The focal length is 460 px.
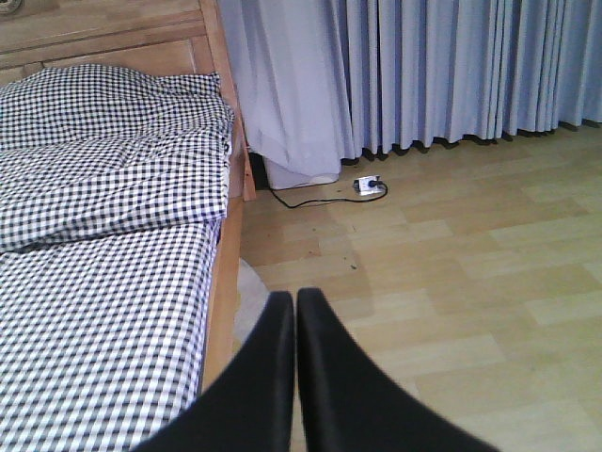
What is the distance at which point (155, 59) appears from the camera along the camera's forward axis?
183.4 cm

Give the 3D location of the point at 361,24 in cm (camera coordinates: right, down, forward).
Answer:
(30.4, -78.3, 203.4)

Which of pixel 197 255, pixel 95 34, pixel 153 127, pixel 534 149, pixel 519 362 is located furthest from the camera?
pixel 534 149

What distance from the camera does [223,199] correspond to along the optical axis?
1097 millimetres

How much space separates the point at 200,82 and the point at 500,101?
138.9 cm

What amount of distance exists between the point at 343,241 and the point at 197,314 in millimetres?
1000

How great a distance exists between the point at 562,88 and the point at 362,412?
258.3 cm

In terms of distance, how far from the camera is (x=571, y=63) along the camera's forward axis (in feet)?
7.160

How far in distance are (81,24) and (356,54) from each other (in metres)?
1.113

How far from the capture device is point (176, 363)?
730mm

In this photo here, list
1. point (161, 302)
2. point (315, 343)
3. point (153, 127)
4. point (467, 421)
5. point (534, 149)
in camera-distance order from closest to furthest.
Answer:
point (315, 343) → point (161, 302) → point (467, 421) → point (153, 127) → point (534, 149)

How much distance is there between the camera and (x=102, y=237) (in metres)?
1.073

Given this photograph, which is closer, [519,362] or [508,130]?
[519,362]

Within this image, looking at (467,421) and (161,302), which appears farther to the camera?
(467,421)

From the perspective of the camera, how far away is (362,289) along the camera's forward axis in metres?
1.526

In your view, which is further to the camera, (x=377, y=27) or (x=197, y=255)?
(x=377, y=27)

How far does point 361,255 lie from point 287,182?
62.7 cm

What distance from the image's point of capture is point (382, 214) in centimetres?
190.5

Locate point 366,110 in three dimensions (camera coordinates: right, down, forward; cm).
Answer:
(35.8, -45.4, 223.3)

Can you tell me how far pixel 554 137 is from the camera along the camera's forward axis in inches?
89.84

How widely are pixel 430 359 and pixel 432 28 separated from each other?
143.9 cm

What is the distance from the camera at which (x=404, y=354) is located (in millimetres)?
1281

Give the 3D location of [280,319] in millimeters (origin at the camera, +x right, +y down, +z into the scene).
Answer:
(-2, 24, 99)
